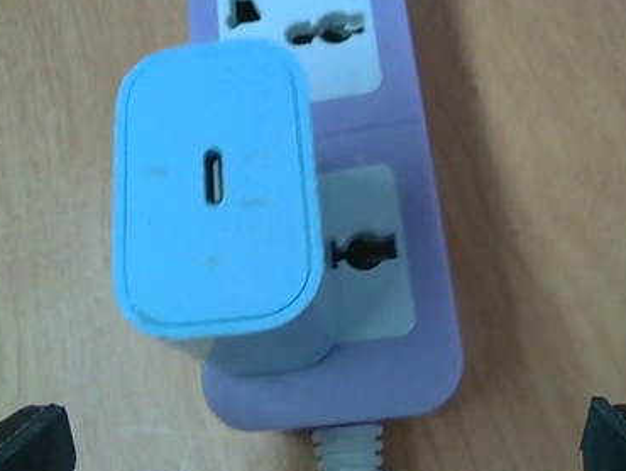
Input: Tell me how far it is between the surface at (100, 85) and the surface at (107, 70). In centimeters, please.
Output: 0.5 cm
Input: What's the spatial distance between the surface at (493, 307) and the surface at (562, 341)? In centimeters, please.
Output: 1.6 cm
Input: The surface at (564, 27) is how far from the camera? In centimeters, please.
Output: 16.5 cm
